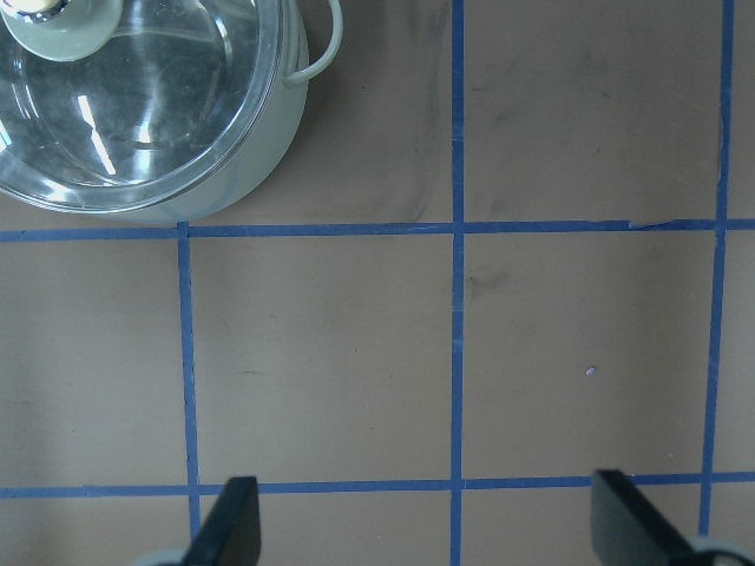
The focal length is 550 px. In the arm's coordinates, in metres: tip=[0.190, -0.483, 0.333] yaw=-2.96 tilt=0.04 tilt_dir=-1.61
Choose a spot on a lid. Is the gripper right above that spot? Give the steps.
Lid: pixel (152, 117)
Going straight down, the gripper lands at: (391, 329)
Offset right in the image ≈ -0.175 m
Offset up in the image ≈ 0.172 m
Image right, in the arm's axes = (cos(yaw), sin(yaw)) = (cos(-2.96), sin(-2.96)) = (-0.984, -0.181)
Image up, in the arm's axes = (-sin(yaw), cos(yaw)) = (0.181, -0.984)
Move = offset right × image right + offset up × image up = -0.175 × (-0.984, -0.181) + 0.172 × (0.181, -0.984) = (0.203, -0.138) m
Target = tip + move = (0.190, -0.483) + (0.203, -0.138) = (0.393, -0.621) m
Length of the move = √(0.203² + (-0.138)²) = 0.245 m
Lined up (within 0.02 m)? 0.245 ≥ 0.02, so no
